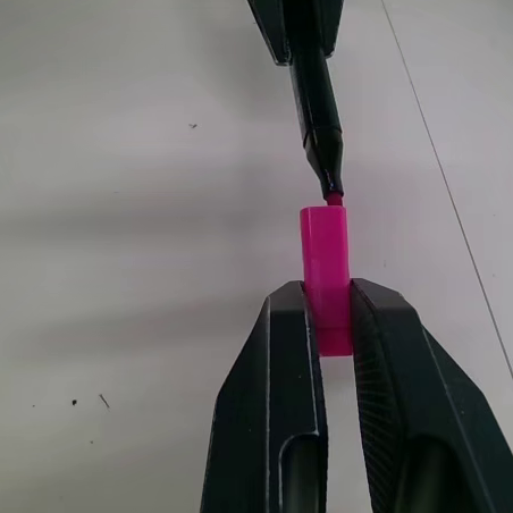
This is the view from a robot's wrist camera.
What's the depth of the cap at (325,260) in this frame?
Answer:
9.8 cm
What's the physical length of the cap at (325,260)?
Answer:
3.3 cm
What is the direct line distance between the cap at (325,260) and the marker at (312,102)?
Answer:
6.2 cm
